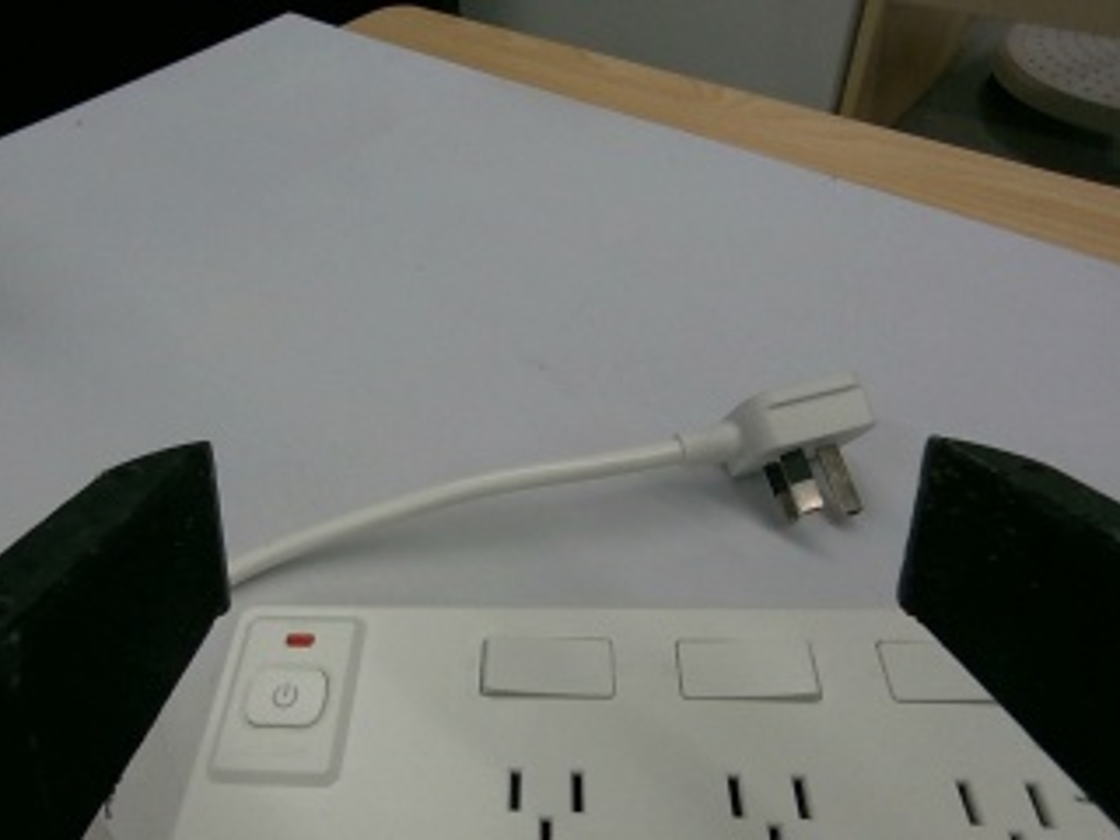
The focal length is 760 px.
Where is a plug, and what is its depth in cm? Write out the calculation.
Pixel: (799, 421)
Endpoints: (793, 387), (807, 513)
Apparent span = sqrt((807 - 793)^2 + (513 - 387)^2) = 127 px
Actual span: about 3.4 cm
Depth = focal length * actual span / apparent span = 760 * 3.4 / 127 = 20.3 cm
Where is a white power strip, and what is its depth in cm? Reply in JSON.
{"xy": [418, 726], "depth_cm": 16.3}
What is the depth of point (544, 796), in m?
0.152
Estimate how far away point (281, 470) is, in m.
0.248
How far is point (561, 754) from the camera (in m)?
0.157
